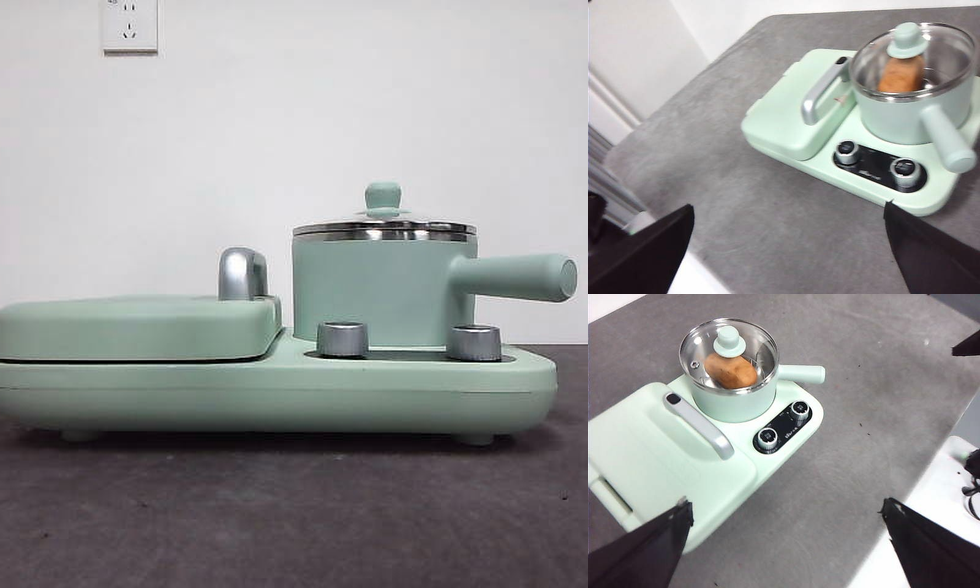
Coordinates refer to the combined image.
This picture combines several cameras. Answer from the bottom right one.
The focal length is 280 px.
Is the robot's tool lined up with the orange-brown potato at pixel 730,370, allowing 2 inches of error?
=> no
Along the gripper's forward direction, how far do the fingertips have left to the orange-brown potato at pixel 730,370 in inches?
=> 13.7 inches
